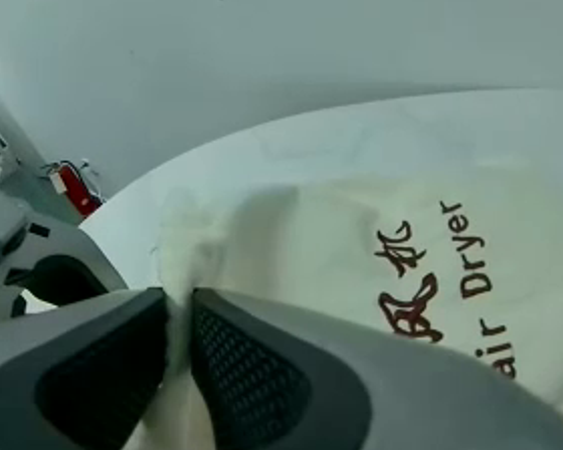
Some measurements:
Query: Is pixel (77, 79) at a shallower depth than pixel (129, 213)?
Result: No.
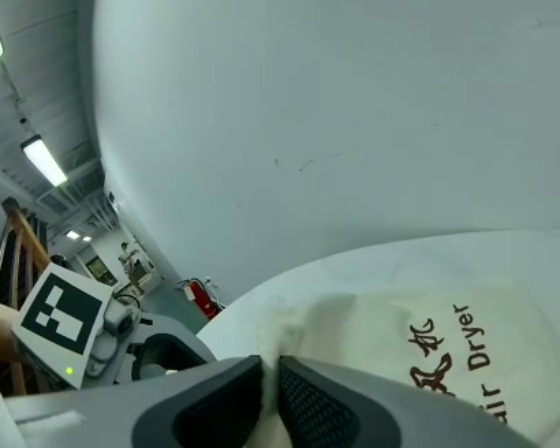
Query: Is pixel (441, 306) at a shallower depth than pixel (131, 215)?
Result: Yes.
